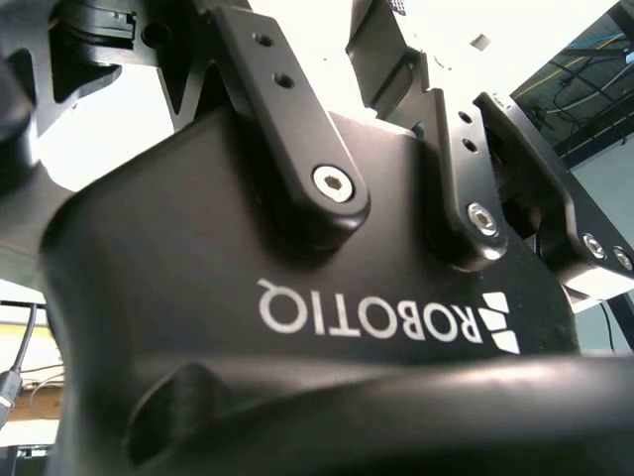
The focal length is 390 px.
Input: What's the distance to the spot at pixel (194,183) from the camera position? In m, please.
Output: Approximately 0.062 metres.
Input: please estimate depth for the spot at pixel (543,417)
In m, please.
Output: Estimated at 0.047 metres.
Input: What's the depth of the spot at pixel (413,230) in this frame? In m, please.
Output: Around 0.075 metres.
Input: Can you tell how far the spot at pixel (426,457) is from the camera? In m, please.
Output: About 0.044 metres from the camera.
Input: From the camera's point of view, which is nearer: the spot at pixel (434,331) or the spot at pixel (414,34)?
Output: The spot at pixel (434,331).
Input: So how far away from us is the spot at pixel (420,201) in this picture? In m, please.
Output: 0.080 metres or so.
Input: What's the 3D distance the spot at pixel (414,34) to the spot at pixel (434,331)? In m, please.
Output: About 0.092 metres.
